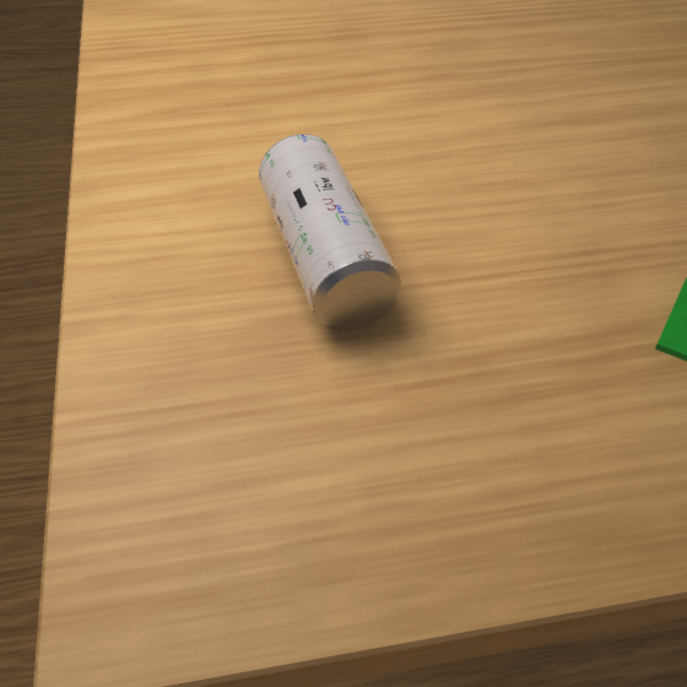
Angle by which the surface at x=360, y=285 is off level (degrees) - 90°
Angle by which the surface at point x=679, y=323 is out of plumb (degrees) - 90°
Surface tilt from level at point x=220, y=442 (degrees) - 0°
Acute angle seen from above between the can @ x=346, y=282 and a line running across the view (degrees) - 72°
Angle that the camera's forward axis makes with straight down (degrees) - 42°
